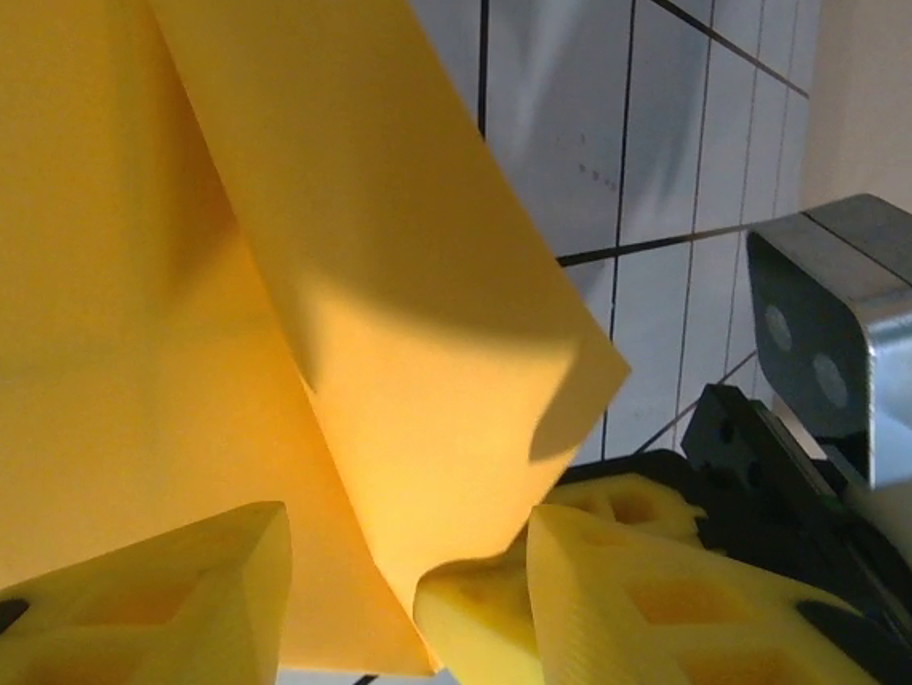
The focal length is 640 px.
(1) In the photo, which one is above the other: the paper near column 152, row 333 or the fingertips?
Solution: The paper near column 152, row 333 appears above the fingertips in the photo.
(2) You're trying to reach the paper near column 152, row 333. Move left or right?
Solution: Going by the photo, left.
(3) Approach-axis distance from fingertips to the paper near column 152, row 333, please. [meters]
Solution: 0.024m ahead.
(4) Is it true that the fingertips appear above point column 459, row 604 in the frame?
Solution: Yes.
